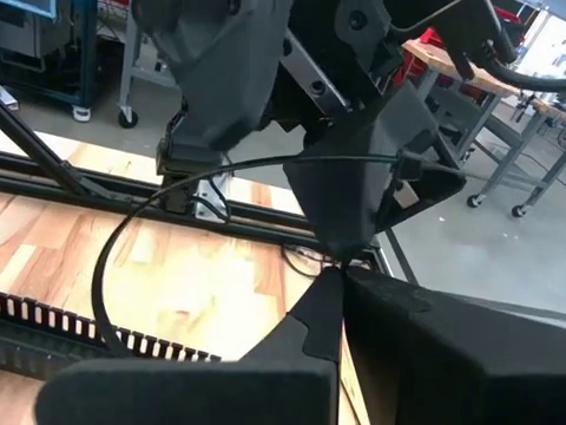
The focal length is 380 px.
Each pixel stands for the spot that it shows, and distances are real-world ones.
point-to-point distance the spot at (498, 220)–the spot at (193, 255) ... 3.37 meters
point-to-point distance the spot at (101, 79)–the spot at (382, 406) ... 3.32 meters
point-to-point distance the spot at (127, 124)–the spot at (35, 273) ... 2.25 meters
